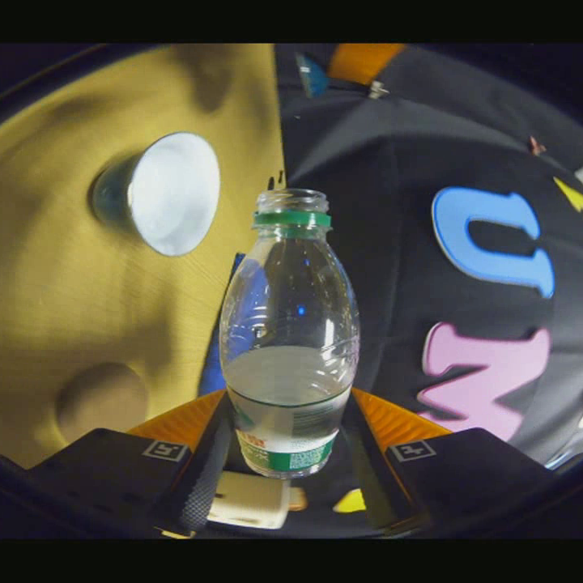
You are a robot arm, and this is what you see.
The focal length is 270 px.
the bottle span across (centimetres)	5.9
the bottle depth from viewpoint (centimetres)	10.0
